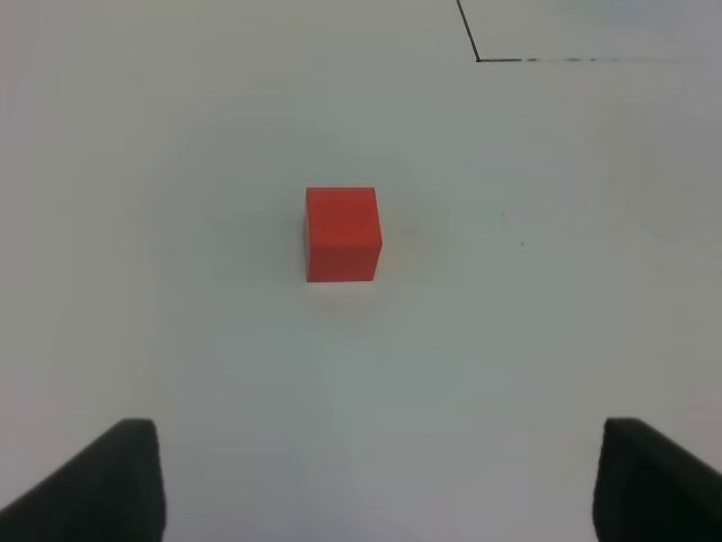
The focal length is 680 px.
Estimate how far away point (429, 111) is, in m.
0.496
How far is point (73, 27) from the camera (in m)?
0.501
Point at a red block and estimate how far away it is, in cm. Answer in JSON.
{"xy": [342, 215], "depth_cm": 37.8}
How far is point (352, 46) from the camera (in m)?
0.525
